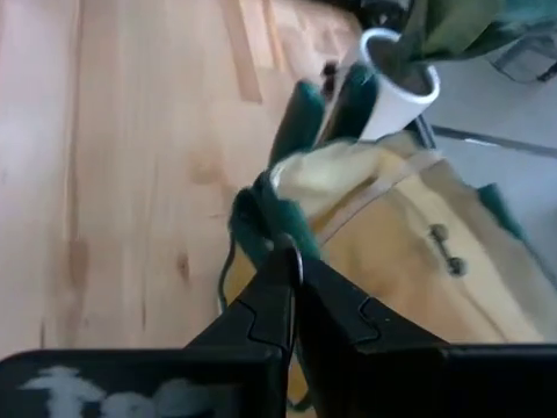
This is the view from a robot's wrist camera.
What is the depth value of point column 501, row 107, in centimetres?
259.2 centimetres.
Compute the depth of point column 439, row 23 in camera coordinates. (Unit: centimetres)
30.0 centimetres.
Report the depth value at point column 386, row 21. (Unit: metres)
0.528 metres.
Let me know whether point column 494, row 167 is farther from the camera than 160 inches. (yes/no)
No.
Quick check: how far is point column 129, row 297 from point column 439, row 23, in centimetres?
30.7 centimetres.
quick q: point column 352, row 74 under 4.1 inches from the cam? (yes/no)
No.
